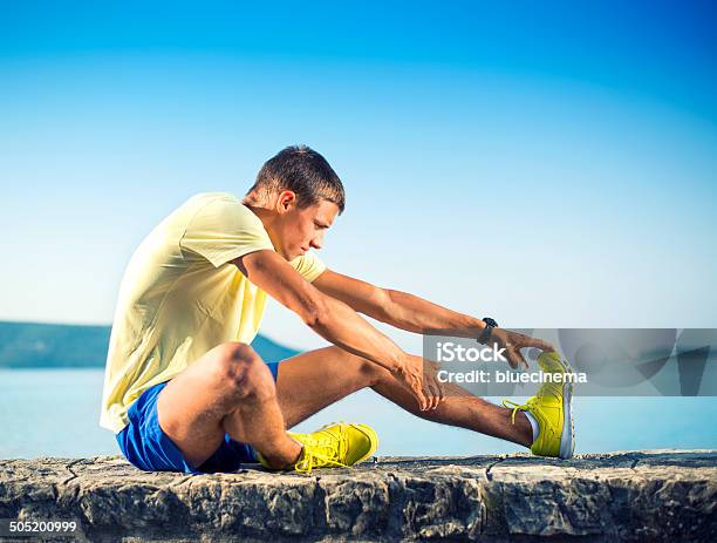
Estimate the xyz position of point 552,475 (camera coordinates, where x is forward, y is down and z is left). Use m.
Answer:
(2.03, 0.50, -0.48)

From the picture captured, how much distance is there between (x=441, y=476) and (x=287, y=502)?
0.38 meters

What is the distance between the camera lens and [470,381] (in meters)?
2.68

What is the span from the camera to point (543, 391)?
2.44m

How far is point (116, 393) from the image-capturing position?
7.23 ft

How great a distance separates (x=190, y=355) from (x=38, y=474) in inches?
20.5

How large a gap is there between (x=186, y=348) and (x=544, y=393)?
3.44 ft

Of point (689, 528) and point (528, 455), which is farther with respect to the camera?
point (528, 455)

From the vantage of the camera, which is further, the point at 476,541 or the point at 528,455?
the point at 528,455

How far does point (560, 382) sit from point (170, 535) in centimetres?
118

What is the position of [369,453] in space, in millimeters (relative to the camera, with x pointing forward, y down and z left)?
(2355, 522, -32)

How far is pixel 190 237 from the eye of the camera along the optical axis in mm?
2158

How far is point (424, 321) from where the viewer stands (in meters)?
2.69

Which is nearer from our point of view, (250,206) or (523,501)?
(523,501)

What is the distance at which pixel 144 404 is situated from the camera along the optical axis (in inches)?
83.9

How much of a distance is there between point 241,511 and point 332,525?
223 mm

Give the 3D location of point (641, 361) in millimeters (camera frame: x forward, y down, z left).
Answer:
(2773, 305, -958)

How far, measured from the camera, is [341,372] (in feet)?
7.69

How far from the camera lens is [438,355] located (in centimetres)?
271

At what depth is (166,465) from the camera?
2.20m

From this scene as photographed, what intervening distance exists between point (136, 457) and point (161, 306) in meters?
0.42
